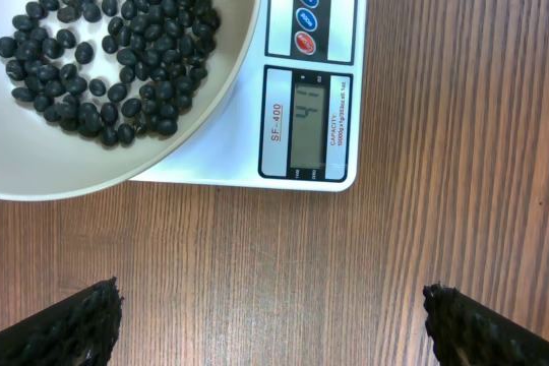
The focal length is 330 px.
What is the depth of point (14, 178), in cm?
13.2
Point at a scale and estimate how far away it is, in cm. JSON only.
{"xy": [279, 142], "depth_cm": 20.0}
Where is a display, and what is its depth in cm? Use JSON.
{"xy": [306, 159], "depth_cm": 20.3}
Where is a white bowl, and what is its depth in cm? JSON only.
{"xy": [23, 162], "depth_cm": 15.0}
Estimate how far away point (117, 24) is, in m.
0.173
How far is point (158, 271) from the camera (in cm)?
22.0
